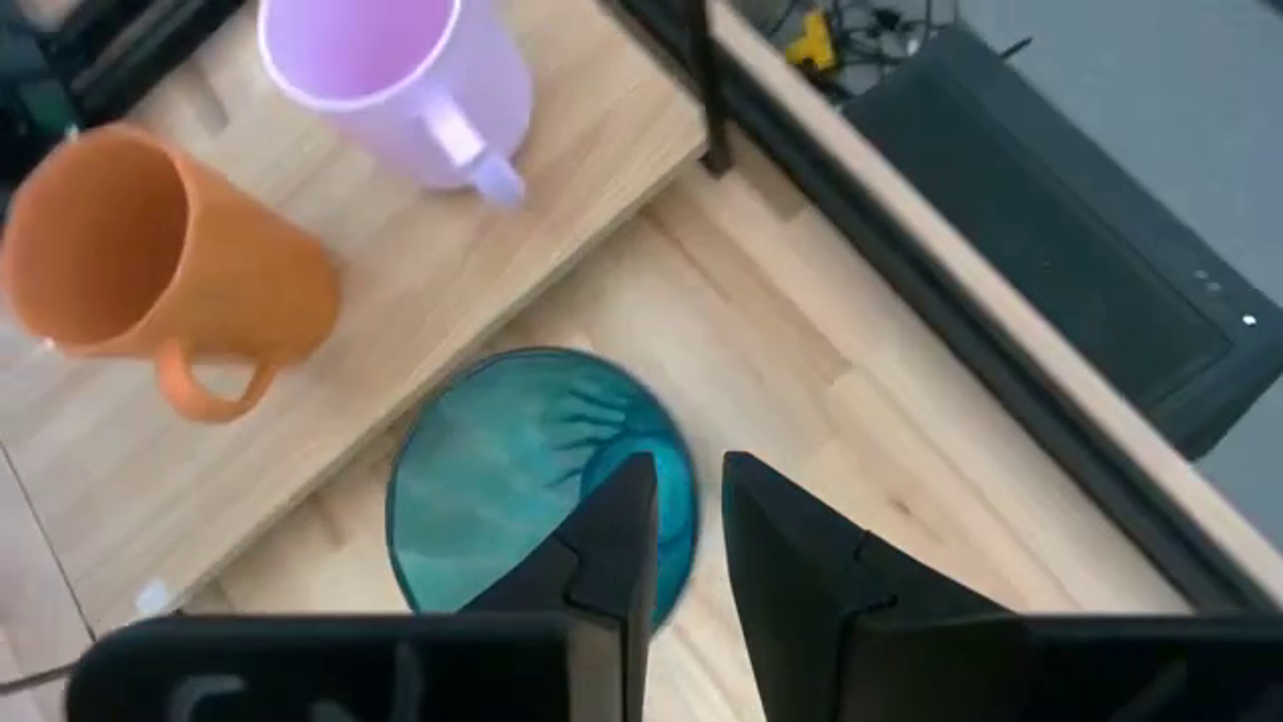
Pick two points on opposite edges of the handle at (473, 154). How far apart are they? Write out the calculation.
Real size: about 5.1 cm
Edge pixels: (428, 104), (517, 204)
Apparent size = sqrt((517 - 428)^2 + (204 - 104)^2) = 134 px
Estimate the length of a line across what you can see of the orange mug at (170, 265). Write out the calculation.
Real size: about 7.8 cm
Edge pixels: (122, 353), (220, 176)
Apparent size = sqrt((220 - 122)^2 + (353 - 176)^2) = 202 px
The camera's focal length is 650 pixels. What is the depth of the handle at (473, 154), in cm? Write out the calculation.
Distance = focal length * real size / apparent size = 650 * 5.1 / 134 = 24.7 cm
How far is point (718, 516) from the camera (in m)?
0.319
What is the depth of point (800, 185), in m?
0.332
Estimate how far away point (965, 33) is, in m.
0.696
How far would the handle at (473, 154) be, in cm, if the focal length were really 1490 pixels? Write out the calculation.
Distance = focal length * real size / apparent size = 1490 * 5.1 / 134 = 56.7 cm
